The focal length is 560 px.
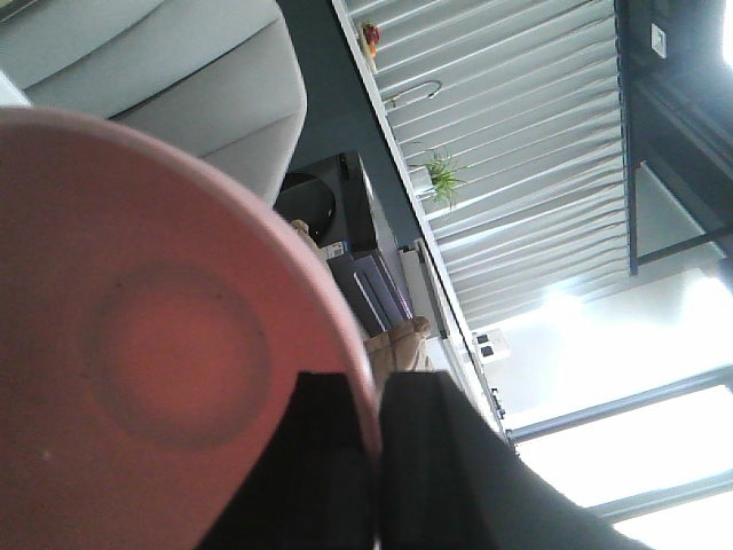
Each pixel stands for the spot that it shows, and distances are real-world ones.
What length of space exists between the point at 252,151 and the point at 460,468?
1.021 meters

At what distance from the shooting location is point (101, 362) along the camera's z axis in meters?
0.169

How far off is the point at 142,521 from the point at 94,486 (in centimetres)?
1.7

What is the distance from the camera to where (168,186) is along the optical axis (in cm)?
13.5

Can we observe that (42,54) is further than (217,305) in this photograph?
Yes

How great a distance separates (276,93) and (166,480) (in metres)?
0.962

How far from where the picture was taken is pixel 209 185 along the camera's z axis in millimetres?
114

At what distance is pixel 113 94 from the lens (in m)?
0.900

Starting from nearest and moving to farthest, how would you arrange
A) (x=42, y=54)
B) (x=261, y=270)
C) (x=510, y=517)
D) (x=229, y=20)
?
(x=510, y=517) < (x=261, y=270) < (x=42, y=54) < (x=229, y=20)

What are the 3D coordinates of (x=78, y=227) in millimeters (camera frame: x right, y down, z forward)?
(-77, -9, 148)

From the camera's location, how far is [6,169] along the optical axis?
12.9cm

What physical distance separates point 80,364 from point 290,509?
11.8cm

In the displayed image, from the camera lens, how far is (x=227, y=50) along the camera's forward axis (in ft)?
3.133

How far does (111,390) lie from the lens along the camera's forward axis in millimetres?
171

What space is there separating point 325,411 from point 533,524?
0.137 feet

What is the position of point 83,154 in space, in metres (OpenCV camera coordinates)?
(-0.065, -0.024, 0.127)

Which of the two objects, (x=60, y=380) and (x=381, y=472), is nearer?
(x=381, y=472)

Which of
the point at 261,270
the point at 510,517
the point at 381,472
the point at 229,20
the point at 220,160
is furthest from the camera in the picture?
the point at 220,160

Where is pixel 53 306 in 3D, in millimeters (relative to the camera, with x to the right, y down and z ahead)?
(-90, 12, 160)

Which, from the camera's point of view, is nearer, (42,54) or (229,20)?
(42,54)

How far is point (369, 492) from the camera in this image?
0.271 feet

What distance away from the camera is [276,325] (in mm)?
160
